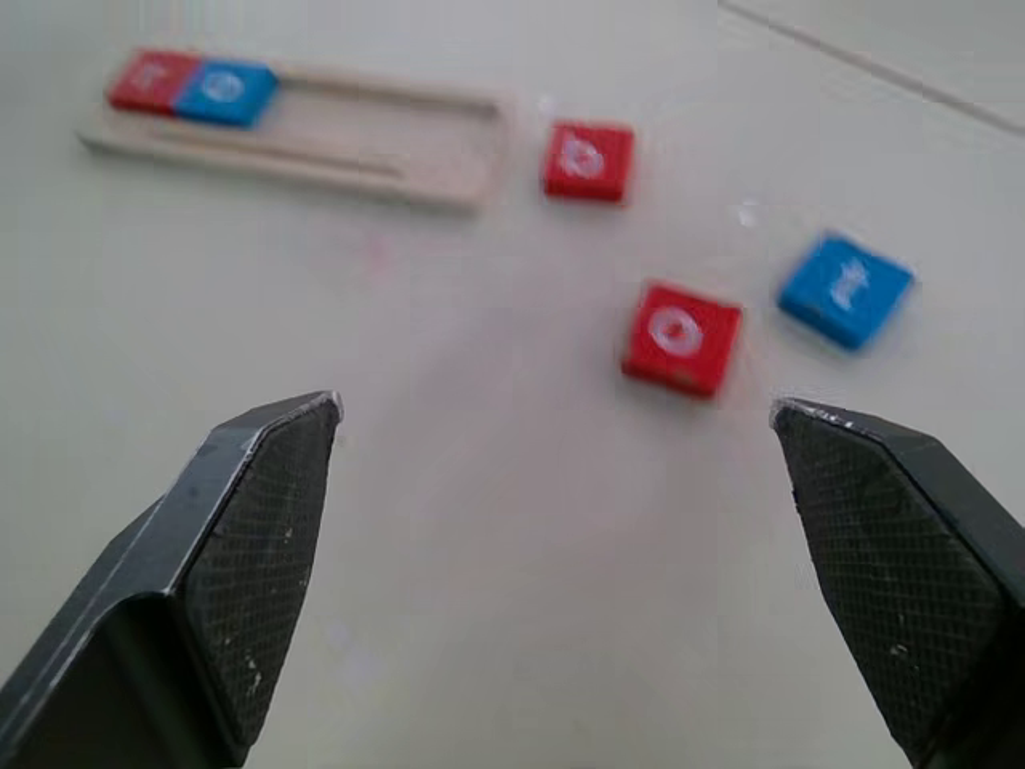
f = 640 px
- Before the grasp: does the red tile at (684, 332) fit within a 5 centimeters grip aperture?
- yes
